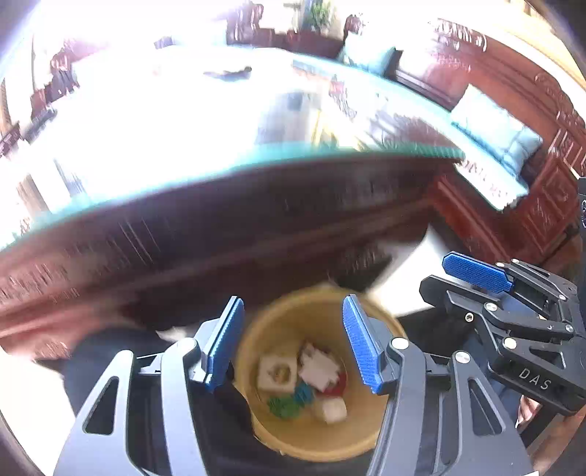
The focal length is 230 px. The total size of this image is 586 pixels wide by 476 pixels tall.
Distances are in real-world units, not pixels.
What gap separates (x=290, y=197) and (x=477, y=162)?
2.345 feet

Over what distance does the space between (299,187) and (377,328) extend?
0.535 feet

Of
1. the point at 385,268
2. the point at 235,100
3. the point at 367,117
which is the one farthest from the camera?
the point at 385,268

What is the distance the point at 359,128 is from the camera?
0.707ft

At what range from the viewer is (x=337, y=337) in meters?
0.474

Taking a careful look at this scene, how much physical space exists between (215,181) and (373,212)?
25.2 cm

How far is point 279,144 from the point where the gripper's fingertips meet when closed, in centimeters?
11.8

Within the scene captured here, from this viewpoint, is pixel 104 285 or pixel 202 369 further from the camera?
pixel 104 285

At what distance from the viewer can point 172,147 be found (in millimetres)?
146

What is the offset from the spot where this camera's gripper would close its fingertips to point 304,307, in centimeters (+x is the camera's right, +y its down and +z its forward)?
(1.8, 7.1, 23.8)

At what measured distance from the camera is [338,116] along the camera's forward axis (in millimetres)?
228

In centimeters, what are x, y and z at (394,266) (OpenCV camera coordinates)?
(24.7, 5.6, 51.7)

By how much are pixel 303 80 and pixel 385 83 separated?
112.1 cm

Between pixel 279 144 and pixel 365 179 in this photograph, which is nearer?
pixel 279 144

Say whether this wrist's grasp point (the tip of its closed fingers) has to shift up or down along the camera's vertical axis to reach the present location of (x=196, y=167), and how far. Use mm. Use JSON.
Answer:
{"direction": "up", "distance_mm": 87}

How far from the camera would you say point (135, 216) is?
5.78 inches

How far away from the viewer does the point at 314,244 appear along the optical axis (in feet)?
1.001

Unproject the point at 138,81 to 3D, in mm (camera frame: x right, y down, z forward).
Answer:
(-236, -247, 211)

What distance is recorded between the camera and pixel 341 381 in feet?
1.592

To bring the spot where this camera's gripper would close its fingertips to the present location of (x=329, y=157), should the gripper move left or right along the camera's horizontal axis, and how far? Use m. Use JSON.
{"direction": "right", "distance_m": 0.030}

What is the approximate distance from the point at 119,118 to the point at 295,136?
0.225 meters

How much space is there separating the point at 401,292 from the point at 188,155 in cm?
70.8

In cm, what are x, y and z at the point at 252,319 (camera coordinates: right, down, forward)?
(-6.7, 12.0, 34.4)

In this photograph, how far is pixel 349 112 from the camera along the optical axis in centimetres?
24.4

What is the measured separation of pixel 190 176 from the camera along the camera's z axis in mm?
138

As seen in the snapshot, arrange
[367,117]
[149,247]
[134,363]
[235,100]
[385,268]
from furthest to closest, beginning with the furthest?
[385,268] > [367,117] > [235,100] > [149,247] > [134,363]

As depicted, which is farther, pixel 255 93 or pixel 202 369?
pixel 255 93
